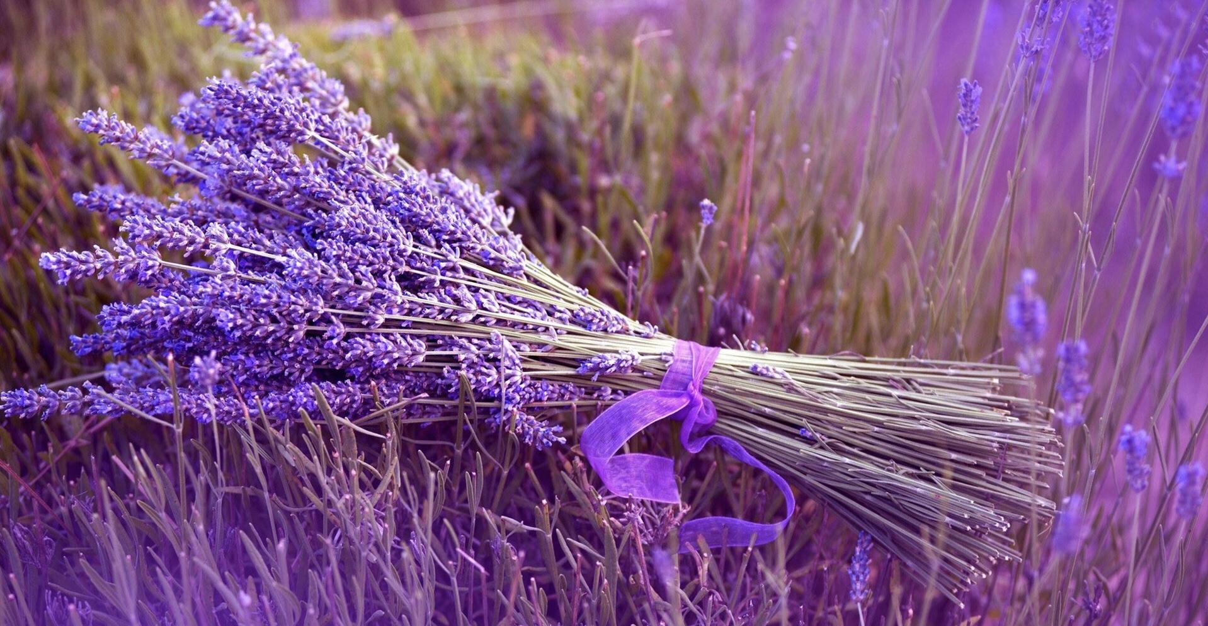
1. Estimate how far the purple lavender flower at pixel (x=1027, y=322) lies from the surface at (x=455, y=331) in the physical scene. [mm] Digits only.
290
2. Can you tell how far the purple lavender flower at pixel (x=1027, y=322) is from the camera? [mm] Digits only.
401
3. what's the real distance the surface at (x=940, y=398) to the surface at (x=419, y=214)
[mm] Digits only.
313
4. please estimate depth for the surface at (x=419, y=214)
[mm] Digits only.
552
